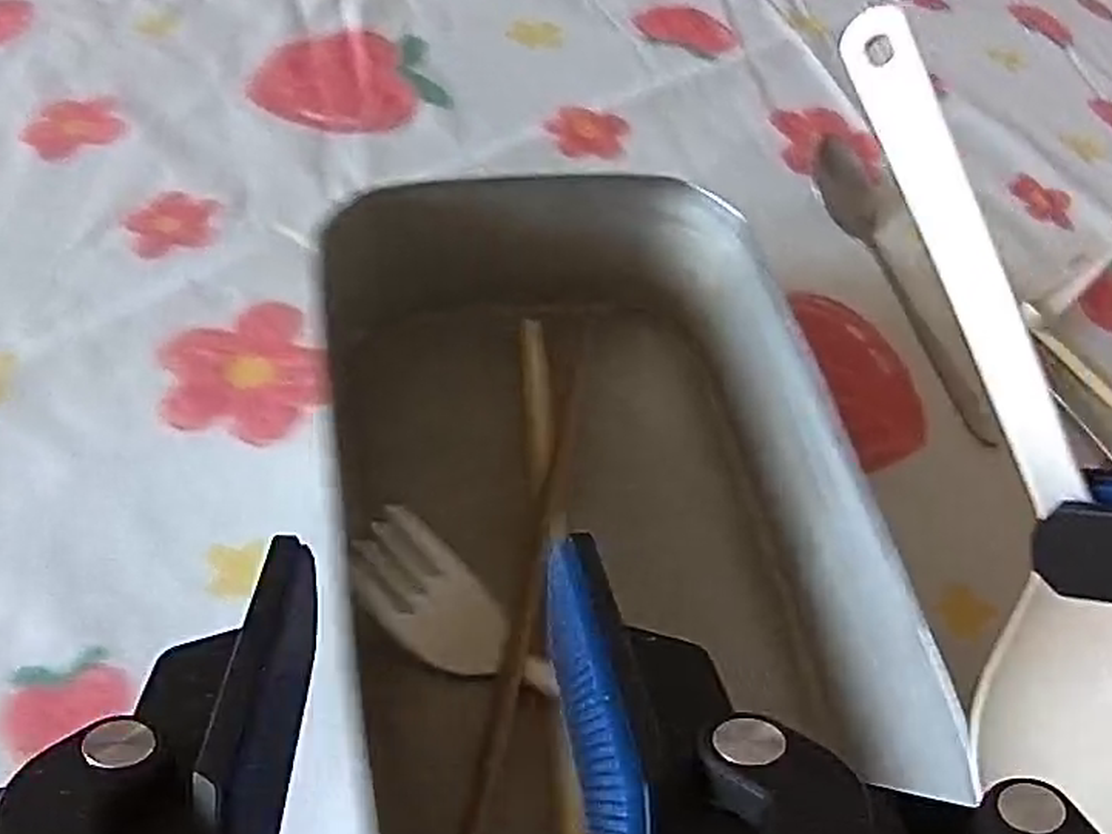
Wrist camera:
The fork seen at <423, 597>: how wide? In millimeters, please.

25 millimeters

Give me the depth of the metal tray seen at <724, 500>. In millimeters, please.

257 millimeters

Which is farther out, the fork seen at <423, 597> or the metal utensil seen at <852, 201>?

the metal utensil

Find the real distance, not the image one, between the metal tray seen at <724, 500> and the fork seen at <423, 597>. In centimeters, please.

9.4 centimeters

